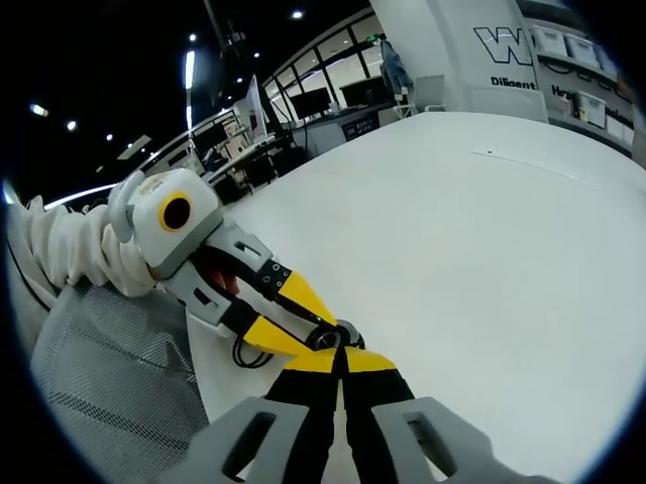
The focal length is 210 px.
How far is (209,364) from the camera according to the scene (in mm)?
172

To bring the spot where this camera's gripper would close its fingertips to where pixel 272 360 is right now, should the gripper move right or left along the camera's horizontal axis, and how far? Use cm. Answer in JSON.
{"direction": "left", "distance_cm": 5.6}

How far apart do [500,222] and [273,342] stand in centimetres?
24.8

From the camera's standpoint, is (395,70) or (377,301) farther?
(395,70)

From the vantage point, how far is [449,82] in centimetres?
134.6

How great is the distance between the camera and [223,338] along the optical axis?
0.195m

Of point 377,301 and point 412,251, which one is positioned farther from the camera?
point 412,251

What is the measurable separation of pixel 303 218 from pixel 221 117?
613.9 cm

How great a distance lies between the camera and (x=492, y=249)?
16.3 cm

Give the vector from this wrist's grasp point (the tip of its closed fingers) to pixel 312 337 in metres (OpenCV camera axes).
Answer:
(-0.019, 0.003, 0.020)

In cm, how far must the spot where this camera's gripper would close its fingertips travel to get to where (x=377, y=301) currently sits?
6.0

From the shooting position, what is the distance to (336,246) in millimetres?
251

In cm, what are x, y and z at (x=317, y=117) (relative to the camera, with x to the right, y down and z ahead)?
(-20.7, -176.0, 249.8)

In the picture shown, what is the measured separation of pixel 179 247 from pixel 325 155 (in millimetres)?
579

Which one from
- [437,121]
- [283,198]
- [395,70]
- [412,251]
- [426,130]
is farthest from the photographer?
[395,70]

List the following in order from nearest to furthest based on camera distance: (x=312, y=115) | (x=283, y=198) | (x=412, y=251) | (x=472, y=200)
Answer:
(x=412, y=251)
(x=472, y=200)
(x=283, y=198)
(x=312, y=115)

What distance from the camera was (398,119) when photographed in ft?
6.757

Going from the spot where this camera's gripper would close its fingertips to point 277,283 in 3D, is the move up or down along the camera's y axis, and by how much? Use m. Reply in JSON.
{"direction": "up", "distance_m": 0.035}

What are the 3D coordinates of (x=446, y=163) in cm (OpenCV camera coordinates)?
(20.6, -15.3, 32.8)

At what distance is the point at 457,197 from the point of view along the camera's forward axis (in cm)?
24.2

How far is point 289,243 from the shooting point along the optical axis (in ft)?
0.959

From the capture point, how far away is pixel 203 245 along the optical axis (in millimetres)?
157

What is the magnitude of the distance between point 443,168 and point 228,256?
0.348m

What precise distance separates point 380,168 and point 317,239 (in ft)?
0.713

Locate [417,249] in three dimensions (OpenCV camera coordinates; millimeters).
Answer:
(84, 2, 202)

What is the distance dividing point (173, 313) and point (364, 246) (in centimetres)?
29.8

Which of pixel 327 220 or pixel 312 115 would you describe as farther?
pixel 312 115
